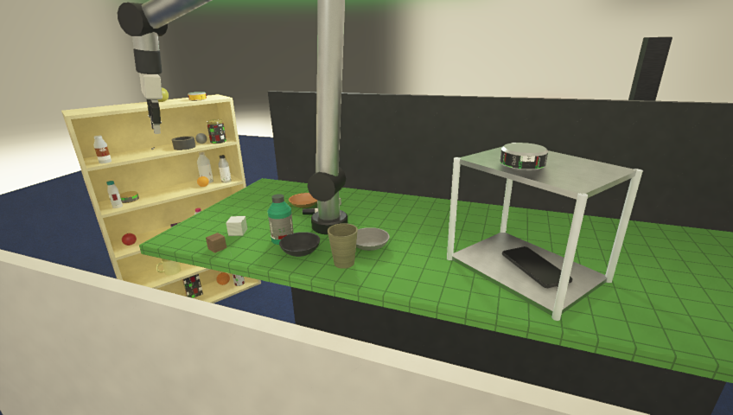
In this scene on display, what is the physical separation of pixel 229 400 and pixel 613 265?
757mm

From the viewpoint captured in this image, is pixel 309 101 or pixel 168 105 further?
pixel 168 105

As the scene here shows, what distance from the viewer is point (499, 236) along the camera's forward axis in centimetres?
98.5

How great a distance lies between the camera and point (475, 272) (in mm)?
851

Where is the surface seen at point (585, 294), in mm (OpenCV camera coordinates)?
(434, 172, 762)

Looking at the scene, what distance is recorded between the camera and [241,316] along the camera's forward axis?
41.0 cm

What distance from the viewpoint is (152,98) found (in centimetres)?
104.8

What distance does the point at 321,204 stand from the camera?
3.367ft

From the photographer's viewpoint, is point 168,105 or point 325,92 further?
point 168,105

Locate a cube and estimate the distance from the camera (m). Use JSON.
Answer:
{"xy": [237, 226], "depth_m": 1.030}

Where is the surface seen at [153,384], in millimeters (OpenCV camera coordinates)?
(-281, 233, 508)

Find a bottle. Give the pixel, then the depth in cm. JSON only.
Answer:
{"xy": [279, 219], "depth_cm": 96.2}

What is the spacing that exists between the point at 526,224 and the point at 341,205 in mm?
547

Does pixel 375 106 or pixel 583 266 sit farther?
pixel 375 106

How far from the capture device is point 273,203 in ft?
3.17

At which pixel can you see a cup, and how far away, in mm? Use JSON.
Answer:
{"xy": [343, 244], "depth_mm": 847}

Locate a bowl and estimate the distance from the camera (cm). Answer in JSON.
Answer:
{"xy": [299, 244], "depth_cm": 97.9}

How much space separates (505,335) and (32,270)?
145.9 centimetres

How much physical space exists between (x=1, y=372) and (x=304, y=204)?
737 mm

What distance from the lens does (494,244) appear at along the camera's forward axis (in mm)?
948

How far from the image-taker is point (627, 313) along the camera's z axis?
71.9 centimetres
